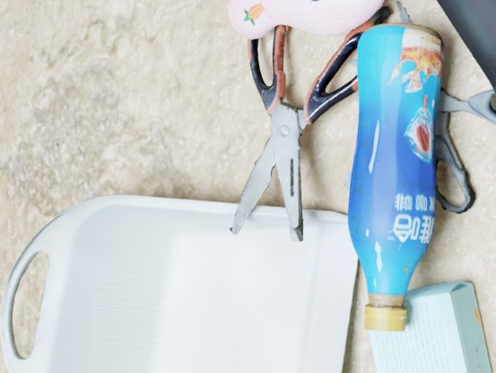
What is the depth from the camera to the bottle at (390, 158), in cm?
59.9
